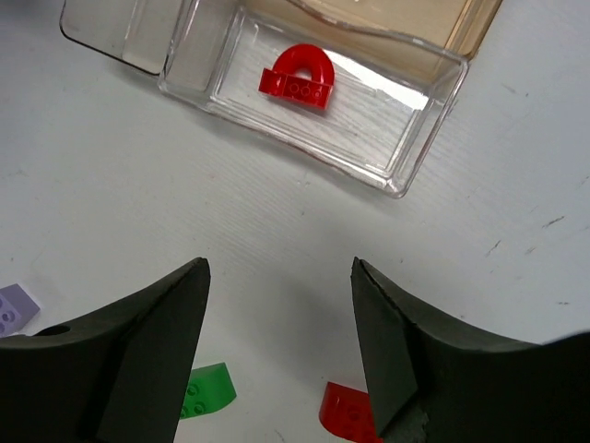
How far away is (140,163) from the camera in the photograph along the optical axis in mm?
291

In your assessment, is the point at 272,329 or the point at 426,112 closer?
the point at 426,112

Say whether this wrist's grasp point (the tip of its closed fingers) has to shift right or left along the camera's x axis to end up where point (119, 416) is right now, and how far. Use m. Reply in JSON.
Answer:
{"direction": "left", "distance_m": 0.031}

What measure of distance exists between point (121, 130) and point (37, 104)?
78 mm

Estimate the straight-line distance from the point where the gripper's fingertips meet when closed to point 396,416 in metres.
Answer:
0.07

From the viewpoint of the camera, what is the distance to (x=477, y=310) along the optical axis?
267 mm

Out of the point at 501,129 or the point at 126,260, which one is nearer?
the point at 501,129

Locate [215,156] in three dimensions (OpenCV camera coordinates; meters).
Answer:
(-0.062, -0.055, 0.281)

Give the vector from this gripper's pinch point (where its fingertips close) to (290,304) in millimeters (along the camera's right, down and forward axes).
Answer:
(3, 45, 139)

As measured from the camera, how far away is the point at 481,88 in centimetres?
24.7

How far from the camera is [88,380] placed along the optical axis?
0.06m

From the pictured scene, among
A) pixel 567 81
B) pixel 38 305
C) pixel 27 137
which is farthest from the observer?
pixel 38 305

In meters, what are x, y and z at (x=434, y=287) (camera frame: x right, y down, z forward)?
(0.104, 0.045, 0.270)

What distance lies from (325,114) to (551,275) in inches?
7.87

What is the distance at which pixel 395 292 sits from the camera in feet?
0.35

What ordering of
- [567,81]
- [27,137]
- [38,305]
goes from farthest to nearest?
[38,305], [27,137], [567,81]

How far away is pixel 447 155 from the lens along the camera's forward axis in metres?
0.26

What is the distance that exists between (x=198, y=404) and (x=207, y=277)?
187 millimetres

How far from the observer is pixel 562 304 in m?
0.26

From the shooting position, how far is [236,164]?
0.917ft

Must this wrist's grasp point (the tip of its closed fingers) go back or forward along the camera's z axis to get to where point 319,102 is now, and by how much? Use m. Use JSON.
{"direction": "forward", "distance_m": 0.092}

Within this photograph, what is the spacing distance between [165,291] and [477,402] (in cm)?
8.2

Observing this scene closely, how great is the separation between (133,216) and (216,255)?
0.254ft

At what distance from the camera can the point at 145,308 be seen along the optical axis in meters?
0.09

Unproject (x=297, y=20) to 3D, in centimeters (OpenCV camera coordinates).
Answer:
(0.1, -14.6, 25.4)

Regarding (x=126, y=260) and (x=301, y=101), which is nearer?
(x=301, y=101)

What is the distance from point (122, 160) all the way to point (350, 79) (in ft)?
0.63
